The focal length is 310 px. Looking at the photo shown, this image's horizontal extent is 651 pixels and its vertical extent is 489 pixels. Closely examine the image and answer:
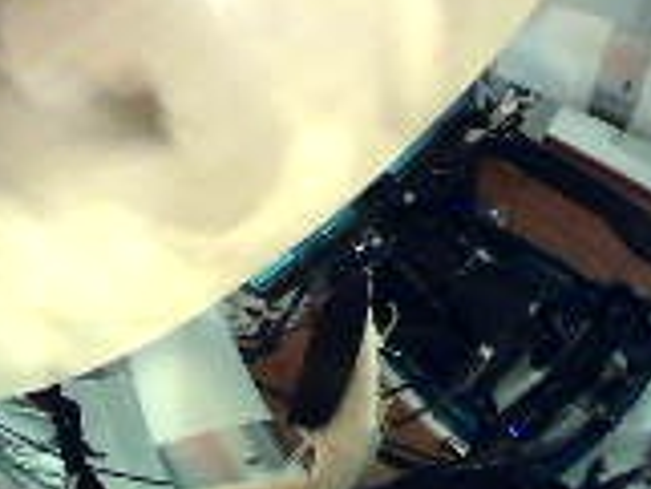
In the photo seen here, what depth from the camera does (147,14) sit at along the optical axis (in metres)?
0.068

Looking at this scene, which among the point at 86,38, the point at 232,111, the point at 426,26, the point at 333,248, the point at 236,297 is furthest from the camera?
the point at 333,248

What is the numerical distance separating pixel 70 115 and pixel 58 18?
0.035 metres

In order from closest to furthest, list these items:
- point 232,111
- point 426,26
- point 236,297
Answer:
point 232,111
point 426,26
point 236,297

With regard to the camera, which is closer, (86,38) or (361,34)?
(86,38)

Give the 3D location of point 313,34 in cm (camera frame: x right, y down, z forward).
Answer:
(-0.4, -8.2, 10.3)

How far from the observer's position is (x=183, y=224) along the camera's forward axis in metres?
0.150

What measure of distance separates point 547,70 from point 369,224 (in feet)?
0.764

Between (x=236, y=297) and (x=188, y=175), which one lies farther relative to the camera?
(x=236, y=297)

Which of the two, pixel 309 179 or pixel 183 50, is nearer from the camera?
pixel 183 50

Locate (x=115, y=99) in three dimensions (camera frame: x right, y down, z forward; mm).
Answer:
(-74, -41, 86)

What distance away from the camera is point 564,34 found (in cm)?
19.5

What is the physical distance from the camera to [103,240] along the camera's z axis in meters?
0.134

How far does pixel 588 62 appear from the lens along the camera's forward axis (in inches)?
7.49

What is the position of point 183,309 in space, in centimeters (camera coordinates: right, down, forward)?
(-8.9, 5.0, 21.0)

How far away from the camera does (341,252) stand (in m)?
0.372

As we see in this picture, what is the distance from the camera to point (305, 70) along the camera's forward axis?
11.6 cm

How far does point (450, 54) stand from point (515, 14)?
9.7 cm

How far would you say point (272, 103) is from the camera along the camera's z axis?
0.395 feet

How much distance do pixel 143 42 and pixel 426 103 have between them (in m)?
0.171

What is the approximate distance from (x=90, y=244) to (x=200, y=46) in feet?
0.356

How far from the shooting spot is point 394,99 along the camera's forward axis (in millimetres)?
162

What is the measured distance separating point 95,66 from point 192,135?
4.7 centimetres
